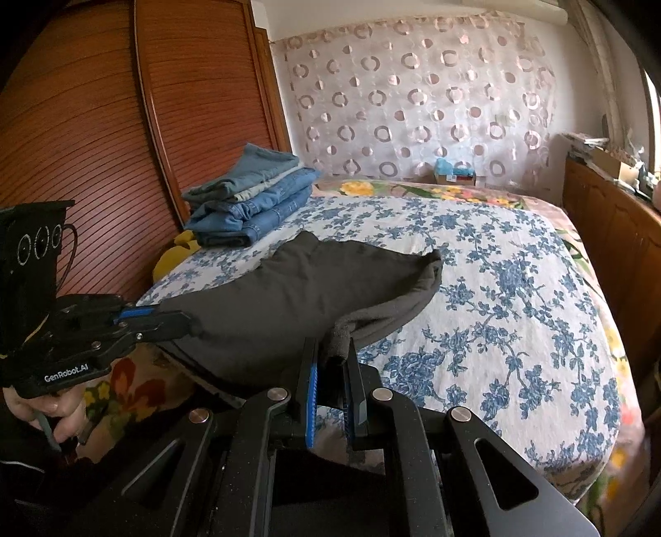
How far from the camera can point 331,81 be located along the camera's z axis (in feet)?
5.020

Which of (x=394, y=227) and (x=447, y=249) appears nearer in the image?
(x=447, y=249)

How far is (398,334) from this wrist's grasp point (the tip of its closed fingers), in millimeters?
128

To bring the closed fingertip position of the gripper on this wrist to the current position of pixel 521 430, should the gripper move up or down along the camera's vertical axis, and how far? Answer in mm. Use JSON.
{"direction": "down", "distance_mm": 74}

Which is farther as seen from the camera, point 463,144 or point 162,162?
point 463,144

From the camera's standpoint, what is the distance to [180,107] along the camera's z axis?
2.106ft

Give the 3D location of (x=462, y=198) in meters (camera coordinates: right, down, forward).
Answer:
(0.652, -0.428, 1.075)

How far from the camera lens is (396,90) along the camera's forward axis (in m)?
1.411

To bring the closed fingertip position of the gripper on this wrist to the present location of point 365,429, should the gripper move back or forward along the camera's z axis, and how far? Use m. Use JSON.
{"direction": "back", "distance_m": 0.062}

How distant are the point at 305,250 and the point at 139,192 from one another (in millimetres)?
689

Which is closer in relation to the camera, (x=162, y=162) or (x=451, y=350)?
(x=451, y=350)

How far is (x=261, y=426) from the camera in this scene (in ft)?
0.202

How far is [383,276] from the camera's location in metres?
0.271

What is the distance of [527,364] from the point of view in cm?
17.4

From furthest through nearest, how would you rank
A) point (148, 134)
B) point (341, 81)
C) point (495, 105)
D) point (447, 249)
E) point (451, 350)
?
1. point (341, 81)
2. point (495, 105)
3. point (148, 134)
4. point (447, 249)
5. point (451, 350)

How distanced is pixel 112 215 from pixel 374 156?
1.814 m

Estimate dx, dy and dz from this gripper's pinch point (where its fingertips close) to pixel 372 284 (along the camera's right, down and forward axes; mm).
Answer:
(44, -38, 134)

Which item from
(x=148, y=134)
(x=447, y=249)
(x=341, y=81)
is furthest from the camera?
(x=341, y=81)

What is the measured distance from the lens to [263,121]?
1.029 meters

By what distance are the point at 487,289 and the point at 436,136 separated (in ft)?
5.888

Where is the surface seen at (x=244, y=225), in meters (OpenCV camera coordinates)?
(-0.153, -0.112, 0.444)

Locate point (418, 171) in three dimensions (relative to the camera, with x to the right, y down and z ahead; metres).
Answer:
(0.690, -0.889, 1.755)

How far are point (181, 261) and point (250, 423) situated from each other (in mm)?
720

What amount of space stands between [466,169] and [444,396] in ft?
6.215

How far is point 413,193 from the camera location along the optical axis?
1.174 m

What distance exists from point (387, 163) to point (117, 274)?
189.0cm

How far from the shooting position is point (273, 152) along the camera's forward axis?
1.706 ft
